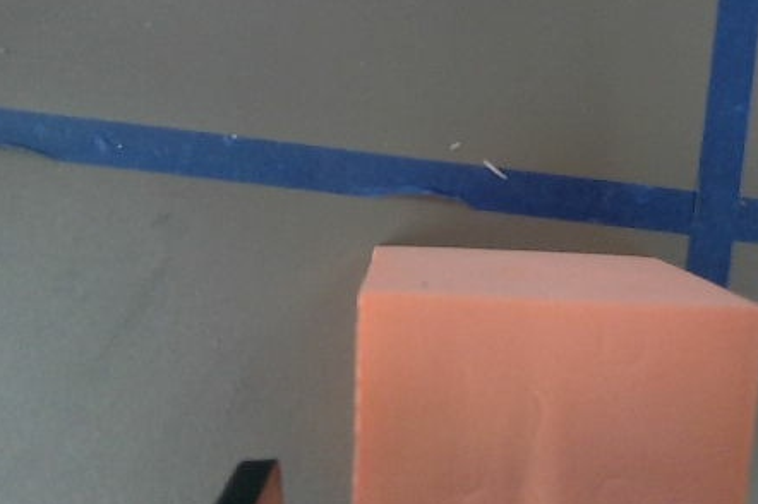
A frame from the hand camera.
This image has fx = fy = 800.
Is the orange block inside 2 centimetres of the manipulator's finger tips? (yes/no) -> No.
